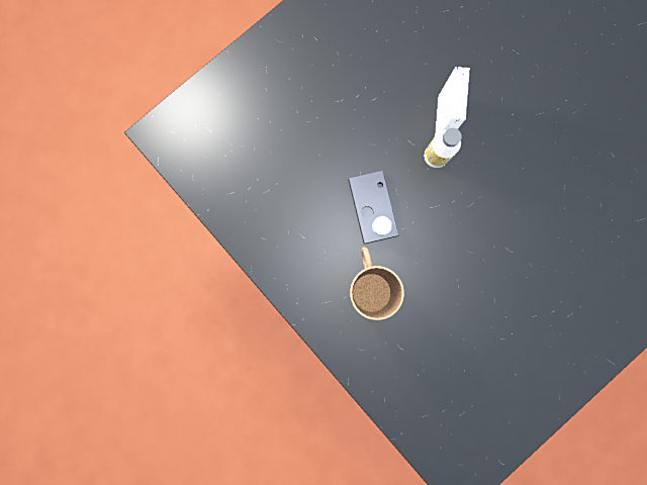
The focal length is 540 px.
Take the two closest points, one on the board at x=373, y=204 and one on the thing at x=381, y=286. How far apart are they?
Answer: 1in
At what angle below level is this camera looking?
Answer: 85 degrees
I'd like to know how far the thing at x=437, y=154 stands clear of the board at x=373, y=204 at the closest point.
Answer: 3in
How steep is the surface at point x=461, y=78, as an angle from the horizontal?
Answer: 0 degrees
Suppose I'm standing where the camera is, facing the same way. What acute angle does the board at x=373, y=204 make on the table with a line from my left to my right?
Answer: 77 degrees
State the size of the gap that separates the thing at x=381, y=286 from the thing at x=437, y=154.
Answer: 8in
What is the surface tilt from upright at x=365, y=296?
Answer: 90 degrees
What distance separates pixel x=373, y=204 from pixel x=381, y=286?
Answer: 6in
